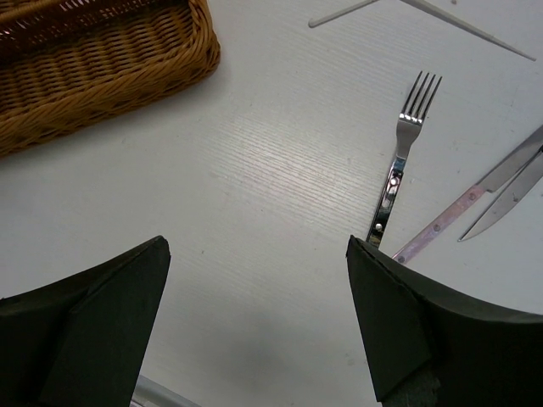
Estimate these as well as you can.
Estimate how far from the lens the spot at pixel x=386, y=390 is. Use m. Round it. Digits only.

0.10

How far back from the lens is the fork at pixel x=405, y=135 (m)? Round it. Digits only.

0.33

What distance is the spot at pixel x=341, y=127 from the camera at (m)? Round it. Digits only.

0.34

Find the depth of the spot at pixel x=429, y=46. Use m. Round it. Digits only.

0.34

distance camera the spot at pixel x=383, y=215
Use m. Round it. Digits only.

0.32

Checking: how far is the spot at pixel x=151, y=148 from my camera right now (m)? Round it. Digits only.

0.34

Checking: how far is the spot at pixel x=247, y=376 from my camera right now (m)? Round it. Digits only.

0.32

